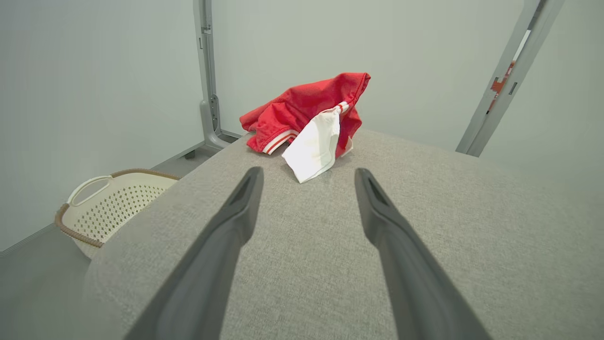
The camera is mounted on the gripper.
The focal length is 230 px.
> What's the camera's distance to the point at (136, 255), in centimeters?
22.8
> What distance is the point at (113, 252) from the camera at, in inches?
9.1
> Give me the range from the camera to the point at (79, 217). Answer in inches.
21.4
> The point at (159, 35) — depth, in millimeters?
661
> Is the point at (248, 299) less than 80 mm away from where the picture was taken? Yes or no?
No
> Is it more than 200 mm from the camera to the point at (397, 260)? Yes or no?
No
